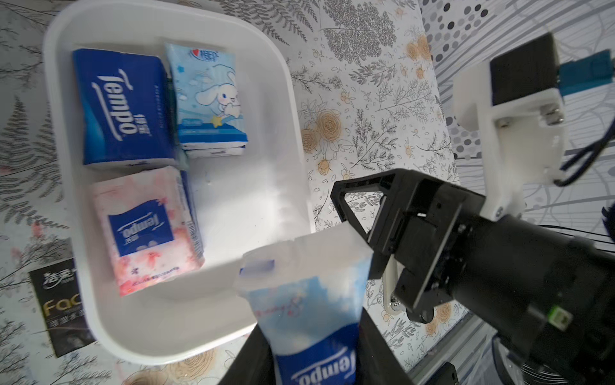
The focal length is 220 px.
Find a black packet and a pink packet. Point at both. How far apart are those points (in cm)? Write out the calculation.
Black packet: at (54, 278), depth: about 15.1 cm
Pink packet: at (154, 247), depth: about 14.4 cm
Difference in the image plane: about 7.8 cm
Depth difference = 15.1 - 14.4 = 0.7 cm
Total distance = sqrt(difference in the image plane^2 + depth difference^2) = sqrt(7.8^2 + 0.7^2) = 7.8 cm
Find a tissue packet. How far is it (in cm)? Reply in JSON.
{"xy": [120, 81], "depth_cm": 14.3}
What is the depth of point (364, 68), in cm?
32.6
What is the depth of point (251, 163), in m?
0.238
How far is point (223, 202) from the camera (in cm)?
22.2
